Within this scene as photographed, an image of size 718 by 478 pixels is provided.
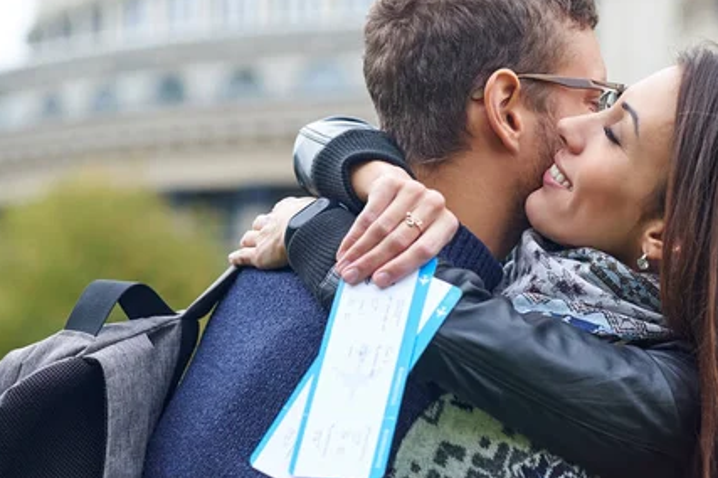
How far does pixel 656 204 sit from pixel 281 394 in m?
0.74

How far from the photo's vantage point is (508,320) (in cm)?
255

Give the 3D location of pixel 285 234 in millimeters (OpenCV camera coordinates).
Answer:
(-130, -7, 2849)

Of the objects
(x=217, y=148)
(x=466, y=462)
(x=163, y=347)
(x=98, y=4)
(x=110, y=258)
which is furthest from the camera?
(x=98, y=4)

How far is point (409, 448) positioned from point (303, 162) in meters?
0.76

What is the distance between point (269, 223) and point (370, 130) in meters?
0.26

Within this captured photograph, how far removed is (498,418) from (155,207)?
36.0 meters

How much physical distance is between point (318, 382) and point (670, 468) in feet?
1.98

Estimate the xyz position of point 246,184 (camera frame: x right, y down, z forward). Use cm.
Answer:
(-392, -190, 5636)

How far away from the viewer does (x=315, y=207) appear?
2.90 meters

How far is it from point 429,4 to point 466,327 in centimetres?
68

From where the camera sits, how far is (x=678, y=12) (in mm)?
37387

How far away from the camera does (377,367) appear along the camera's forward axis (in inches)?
97.2

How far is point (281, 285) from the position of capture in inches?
111

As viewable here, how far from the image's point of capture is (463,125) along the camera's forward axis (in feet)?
9.66

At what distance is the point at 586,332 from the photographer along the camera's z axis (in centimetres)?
266

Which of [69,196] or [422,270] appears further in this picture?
[69,196]

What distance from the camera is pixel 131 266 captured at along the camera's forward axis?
34651 millimetres

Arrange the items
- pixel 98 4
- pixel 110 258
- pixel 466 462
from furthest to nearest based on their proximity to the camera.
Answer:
1. pixel 98 4
2. pixel 110 258
3. pixel 466 462

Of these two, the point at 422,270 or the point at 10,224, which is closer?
the point at 422,270

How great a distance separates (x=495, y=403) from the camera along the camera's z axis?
249 cm

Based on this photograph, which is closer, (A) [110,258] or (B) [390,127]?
(B) [390,127]

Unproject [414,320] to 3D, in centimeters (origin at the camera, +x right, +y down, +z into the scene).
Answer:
(9, 13, 252)
